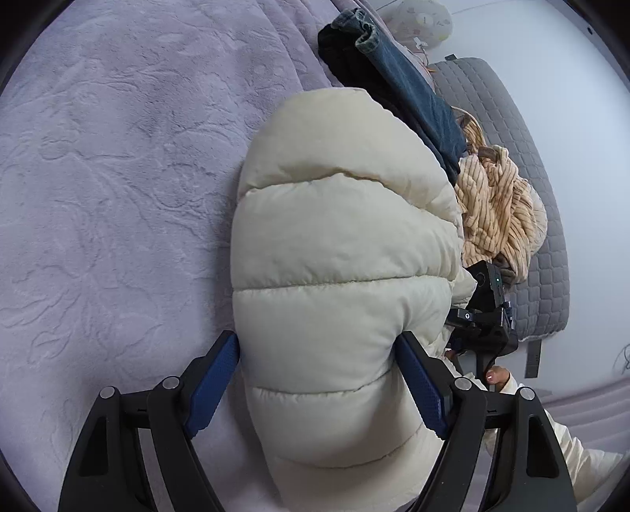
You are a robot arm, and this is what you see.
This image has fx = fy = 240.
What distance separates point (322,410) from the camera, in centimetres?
9.1 cm
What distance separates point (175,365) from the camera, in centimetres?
9.9 cm
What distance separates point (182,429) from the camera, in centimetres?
5.0 cm
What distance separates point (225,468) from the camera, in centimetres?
10.6 cm
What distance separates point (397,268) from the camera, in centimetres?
9.7 cm
